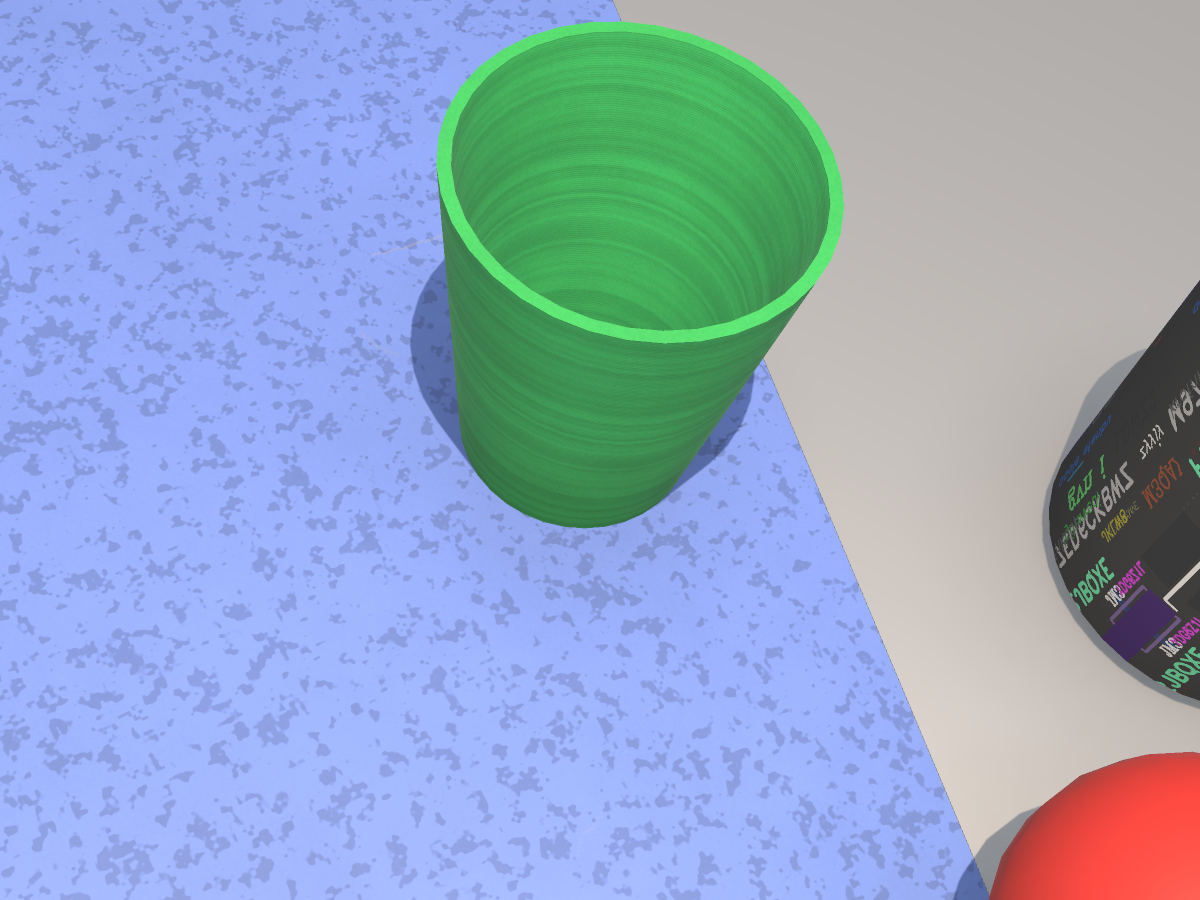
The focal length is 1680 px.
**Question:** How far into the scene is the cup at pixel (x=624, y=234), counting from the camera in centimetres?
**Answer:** 41.8 cm

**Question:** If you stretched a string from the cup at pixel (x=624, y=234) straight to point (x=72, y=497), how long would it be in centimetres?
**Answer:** 14.9 cm

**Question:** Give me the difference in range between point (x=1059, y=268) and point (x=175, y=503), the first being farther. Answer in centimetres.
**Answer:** 8.2 cm

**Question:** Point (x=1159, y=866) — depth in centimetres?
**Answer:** 31.8 cm

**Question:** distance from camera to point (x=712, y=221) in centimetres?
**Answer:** 40.2 cm

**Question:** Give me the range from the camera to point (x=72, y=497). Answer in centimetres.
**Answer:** 40.4 cm

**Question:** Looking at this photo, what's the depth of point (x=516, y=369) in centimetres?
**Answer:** 35.6 cm

